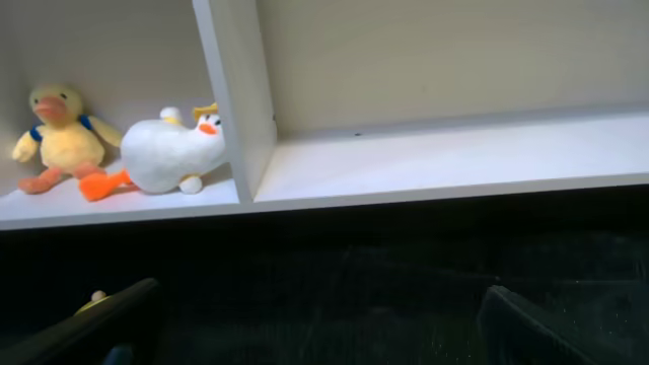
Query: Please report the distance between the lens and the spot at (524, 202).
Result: 0.409 m
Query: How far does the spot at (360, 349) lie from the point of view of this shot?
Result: 0.264 m
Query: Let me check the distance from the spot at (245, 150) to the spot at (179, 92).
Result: 0.199 m
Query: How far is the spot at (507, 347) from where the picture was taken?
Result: 0.082 m
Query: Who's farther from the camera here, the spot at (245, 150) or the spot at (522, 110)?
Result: the spot at (522, 110)
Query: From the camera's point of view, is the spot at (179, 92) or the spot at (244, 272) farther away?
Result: the spot at (179, 92)
